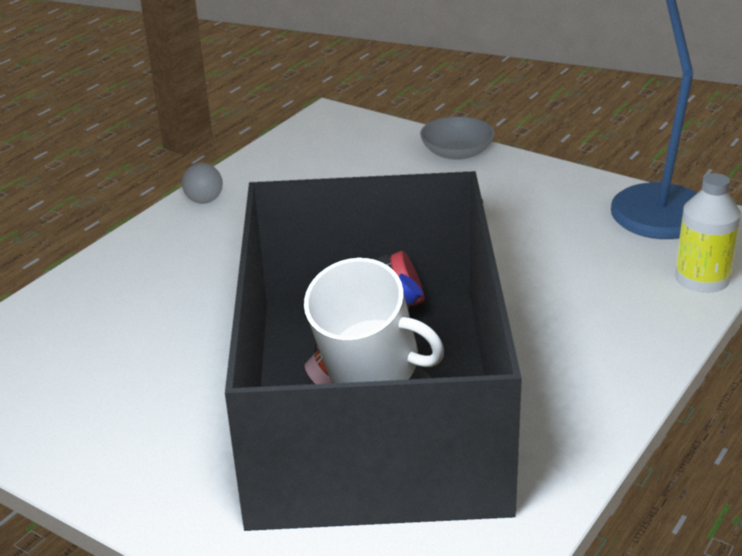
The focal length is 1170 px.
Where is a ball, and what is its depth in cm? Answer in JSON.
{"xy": [202, 183], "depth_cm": 160.4}
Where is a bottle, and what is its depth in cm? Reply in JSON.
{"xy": [708, 237], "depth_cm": 137.2}
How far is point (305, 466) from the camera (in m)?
1.072
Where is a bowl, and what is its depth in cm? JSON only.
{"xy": [457, 137], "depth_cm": 176.8}
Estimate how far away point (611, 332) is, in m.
1.355
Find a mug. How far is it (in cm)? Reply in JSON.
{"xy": [362, 310], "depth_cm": 112.4}
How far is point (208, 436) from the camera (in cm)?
123.1
